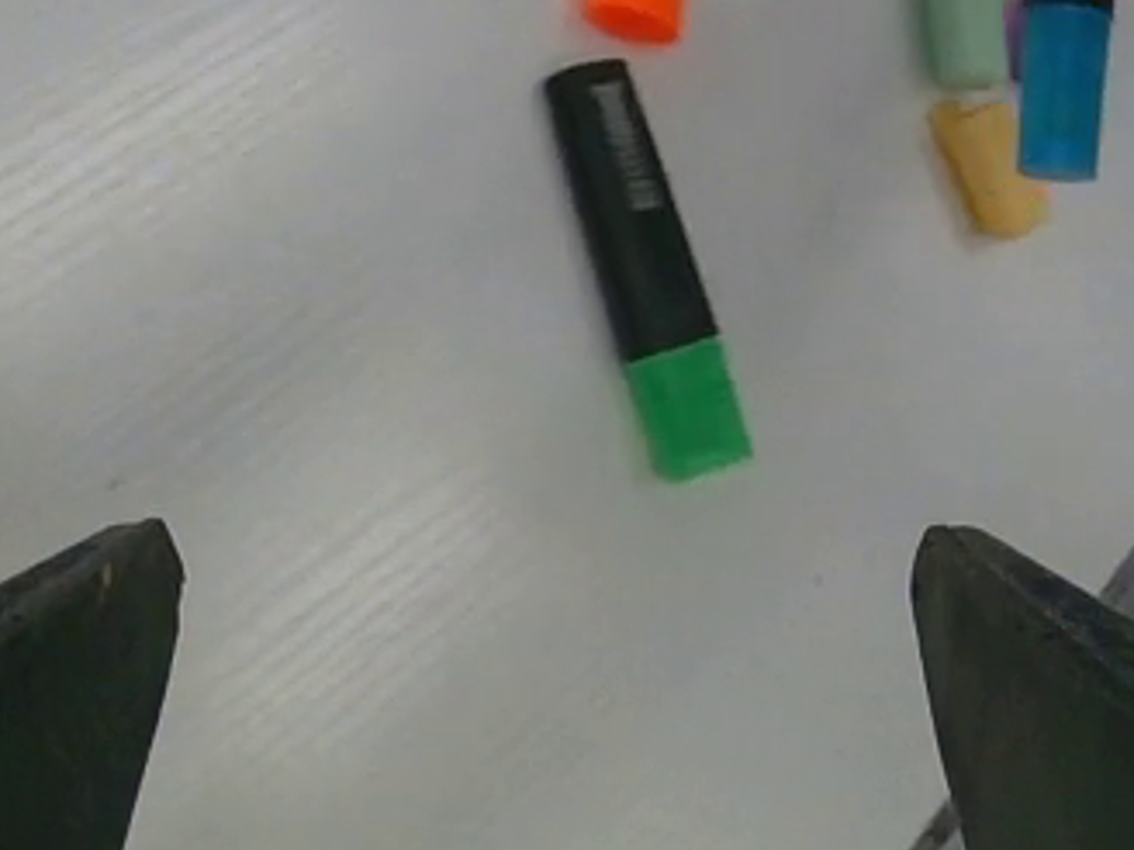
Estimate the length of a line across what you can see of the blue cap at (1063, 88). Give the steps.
Physical size ≈ 3.3 cm
Edge pixels: (1056, 181), (1070, 6)
Size in pixels = √((1070 − 1056)² + (181 − 6)²) = 176 px
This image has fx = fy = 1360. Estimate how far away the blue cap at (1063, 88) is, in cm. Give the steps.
Distance from the camera = focal length × physical size / size in pixels = 1360 × 3.3 / 176 = 25.5 cm
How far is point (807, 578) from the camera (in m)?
0.364
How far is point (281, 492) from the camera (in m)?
0.286
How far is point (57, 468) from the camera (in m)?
0.262
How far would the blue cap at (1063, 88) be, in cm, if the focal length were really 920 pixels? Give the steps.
Distance from the camera = focal length × physical size / size in pixels = 920 × 3.3 / 176 = 17.2 cm
